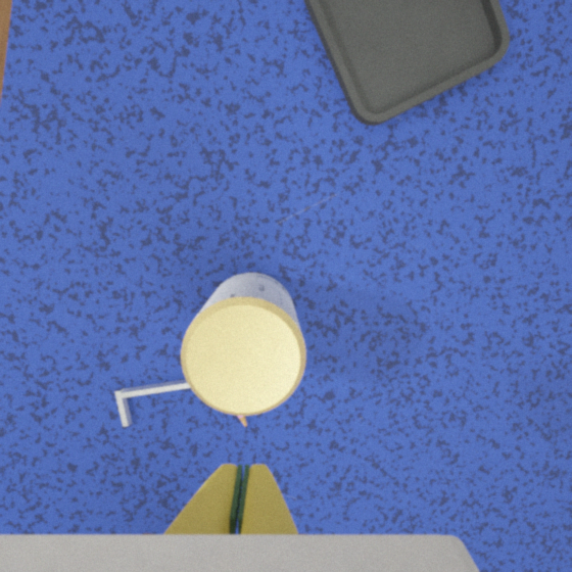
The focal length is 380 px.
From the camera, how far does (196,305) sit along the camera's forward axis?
1.061ft

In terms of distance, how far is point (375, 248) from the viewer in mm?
322

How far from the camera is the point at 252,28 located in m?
0.288

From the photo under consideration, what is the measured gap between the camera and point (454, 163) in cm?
31.3

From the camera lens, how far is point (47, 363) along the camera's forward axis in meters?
0.326

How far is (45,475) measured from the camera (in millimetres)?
344

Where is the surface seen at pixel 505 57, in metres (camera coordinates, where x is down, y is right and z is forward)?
(-0.183, 0.175, 0.300)

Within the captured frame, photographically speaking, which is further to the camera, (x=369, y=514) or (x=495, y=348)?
(x=369, y=514)

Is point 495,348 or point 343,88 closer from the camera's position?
point 343,88

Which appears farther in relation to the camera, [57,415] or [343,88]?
[57,415]

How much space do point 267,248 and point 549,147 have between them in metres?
0.251

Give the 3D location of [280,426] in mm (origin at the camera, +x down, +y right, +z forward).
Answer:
(130, -5, 347)

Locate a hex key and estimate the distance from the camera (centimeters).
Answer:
(143,390), 32.6 centimeters

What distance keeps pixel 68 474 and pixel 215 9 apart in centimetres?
41.4

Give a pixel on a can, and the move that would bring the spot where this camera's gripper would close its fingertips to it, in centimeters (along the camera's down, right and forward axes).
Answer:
[244,346], offset (-3.2, -0.9, 8.2)

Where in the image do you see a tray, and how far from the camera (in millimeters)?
(406,49), 293 millimeters

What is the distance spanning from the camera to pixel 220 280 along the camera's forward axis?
1.052 feet

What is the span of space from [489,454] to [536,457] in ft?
0.156

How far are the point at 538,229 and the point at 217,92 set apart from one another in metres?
0.294

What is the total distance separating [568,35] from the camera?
300 mm
